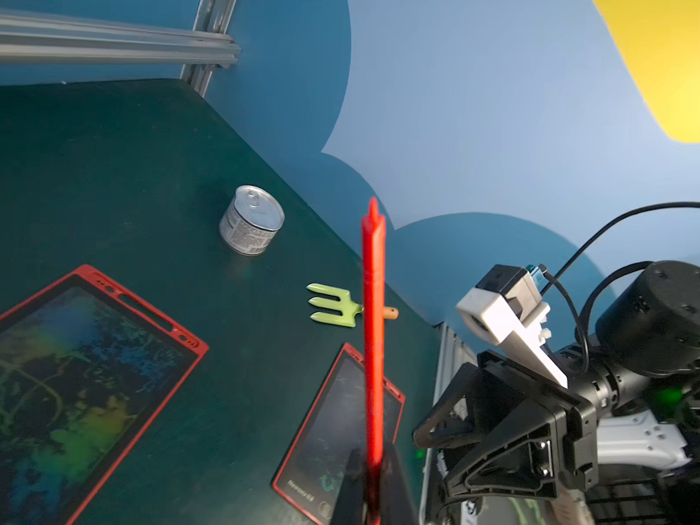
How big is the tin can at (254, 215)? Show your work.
Actual span ≈ 9.1 cm
Endpoints: (236, 251), (267, 192)
Apparent span = √((267 − 236)² + (251 − 192)²) = 67 px
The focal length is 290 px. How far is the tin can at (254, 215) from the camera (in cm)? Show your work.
Depth = focal length × actual span ÷ apparent span = 290 × 9.1 ÷ 67 = 39.4 cm
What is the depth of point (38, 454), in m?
0.221
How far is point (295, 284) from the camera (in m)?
0.473
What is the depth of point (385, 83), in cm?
49.8
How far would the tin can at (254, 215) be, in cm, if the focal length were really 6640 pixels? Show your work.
Depth = focal length × actual span ÷ apparent span = 6640 × 9.1 ÷ 67 = 901.9 cm
